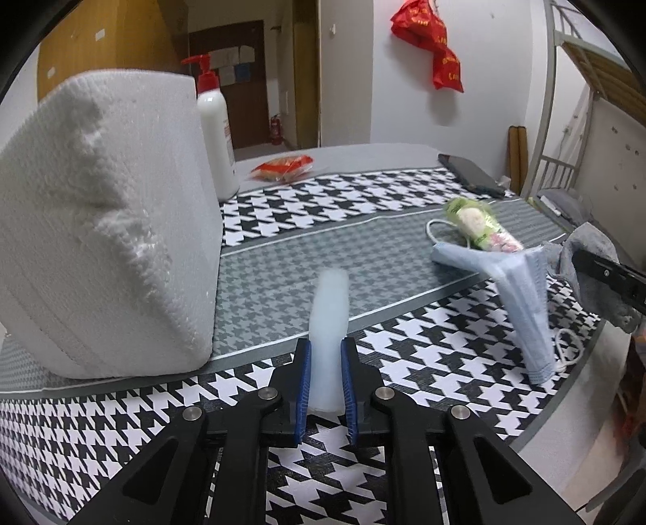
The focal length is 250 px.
Which of the green tissue pack at [480, 225] and the red packet at [282, 165] is at the front, depth-wise?
the green tissue pack

Are the camera and the red pump at [208, 82] separated by more than 40 centimetres? (Y/N)
N

Tell me which of the surface at [448, 234] and the blue face mask at [525, 306] sits nearer to the lens.
the blue face mask at [525, 306]

At what distance from the camera does the pale white foam strip at [329, 306] appear?
14.5 centimetres

Checking: how far is the surface at [245, 321] from my camera right now?
16.3 centimetres

which of the surface at [288, 127] and the houndstooth table cloth at [403, 343] does the camera see from farther away
the surface at [288, 127]

Can you tell if the surface at [316, 91] is closer to the camera than the surface at [364, 225]? (Y/N)
N

Along the viewing direction, how far away is the surface at [211, 370]?
13.6 centimetres

